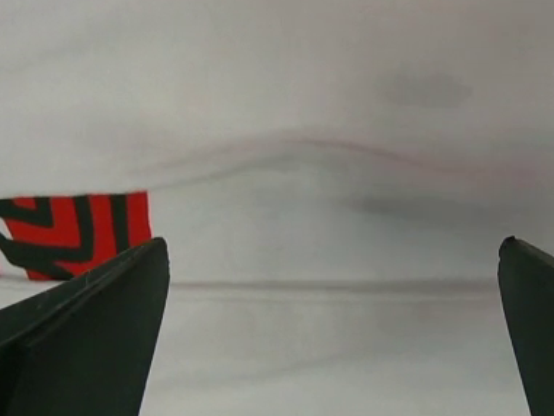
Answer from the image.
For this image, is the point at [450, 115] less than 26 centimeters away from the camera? Yes.
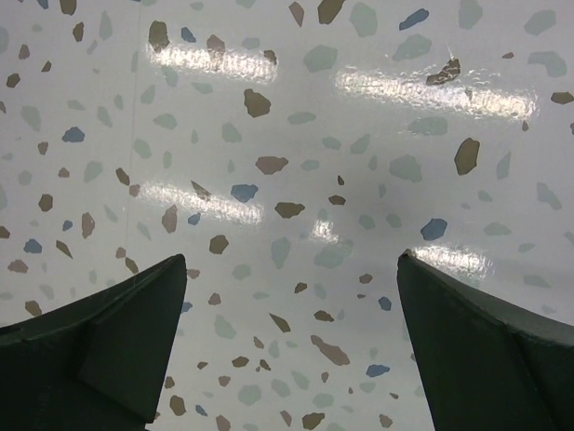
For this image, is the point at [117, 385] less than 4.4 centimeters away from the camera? No.
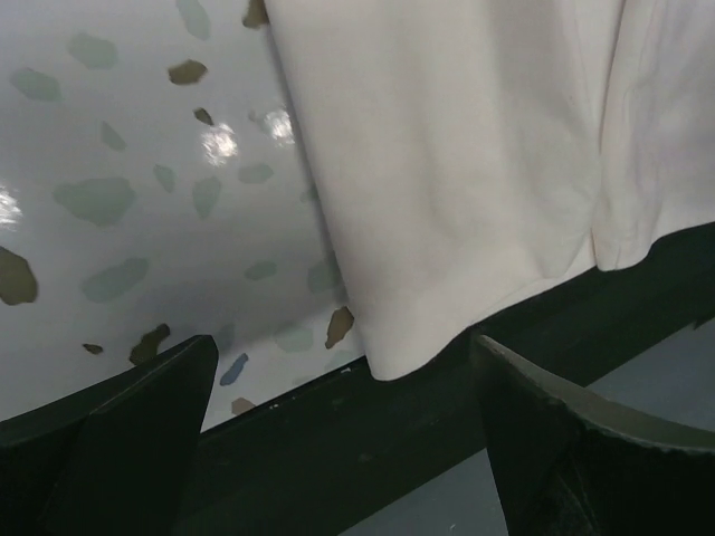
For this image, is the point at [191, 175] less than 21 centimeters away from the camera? Yes.
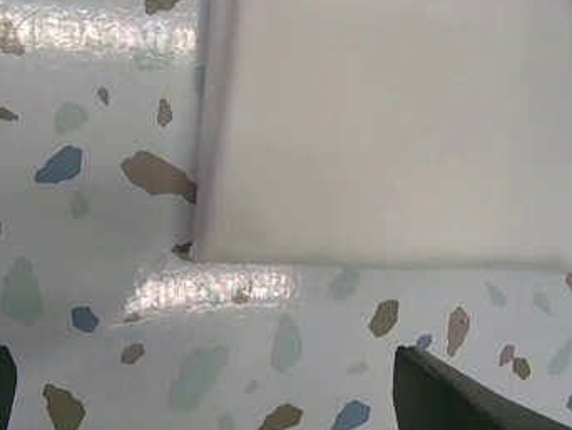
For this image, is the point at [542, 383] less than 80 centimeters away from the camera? Yes.
